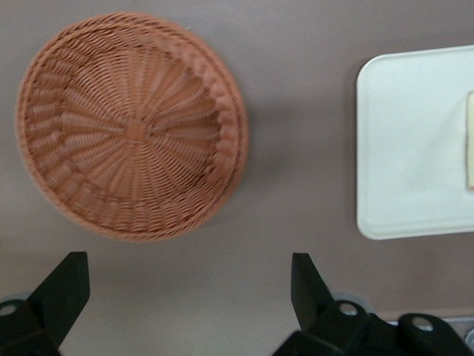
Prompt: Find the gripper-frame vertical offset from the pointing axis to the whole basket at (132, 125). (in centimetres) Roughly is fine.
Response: up by 3

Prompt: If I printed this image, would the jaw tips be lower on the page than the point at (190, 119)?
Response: yes

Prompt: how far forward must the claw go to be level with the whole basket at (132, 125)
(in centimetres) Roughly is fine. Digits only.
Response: 31

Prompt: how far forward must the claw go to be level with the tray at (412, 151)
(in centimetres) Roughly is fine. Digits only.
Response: 32

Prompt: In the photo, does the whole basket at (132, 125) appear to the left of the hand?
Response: yes

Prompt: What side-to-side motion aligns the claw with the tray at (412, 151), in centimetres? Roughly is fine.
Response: right by 29

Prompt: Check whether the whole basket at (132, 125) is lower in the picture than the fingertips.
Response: no

